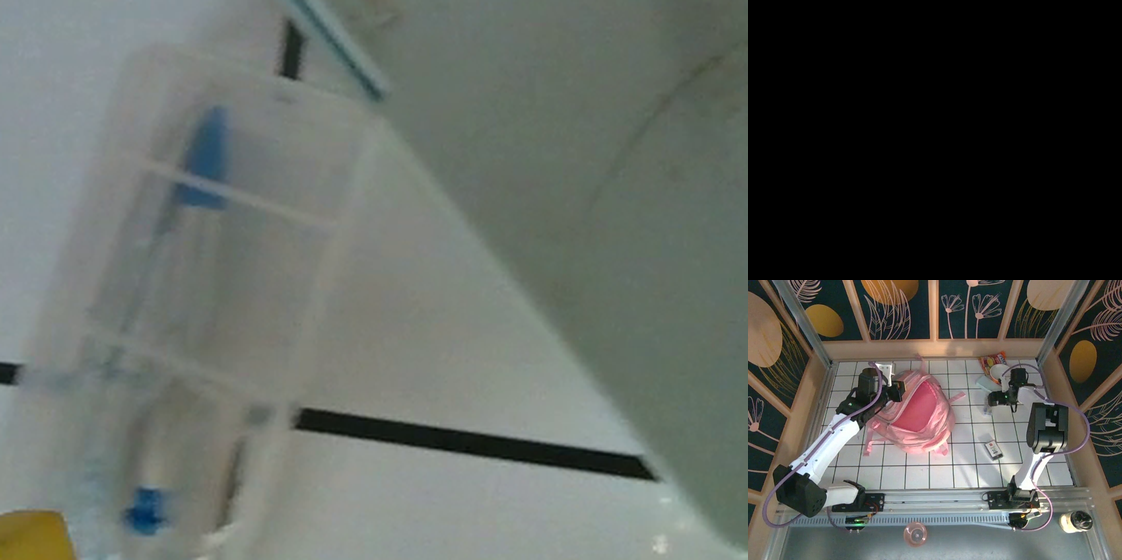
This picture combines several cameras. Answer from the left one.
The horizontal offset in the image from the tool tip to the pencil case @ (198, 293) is 4 cm to the left.
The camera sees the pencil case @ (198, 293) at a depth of 14 cm.
